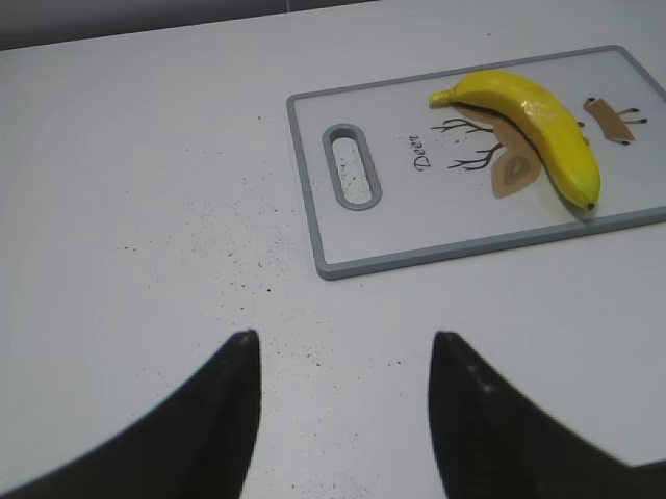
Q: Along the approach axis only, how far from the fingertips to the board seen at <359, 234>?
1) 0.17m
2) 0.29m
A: 2
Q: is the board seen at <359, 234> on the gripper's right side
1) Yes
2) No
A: 1
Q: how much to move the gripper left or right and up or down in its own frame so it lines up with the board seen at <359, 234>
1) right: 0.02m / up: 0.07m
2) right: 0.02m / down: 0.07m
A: 2
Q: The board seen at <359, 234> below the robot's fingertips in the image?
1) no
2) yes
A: 1
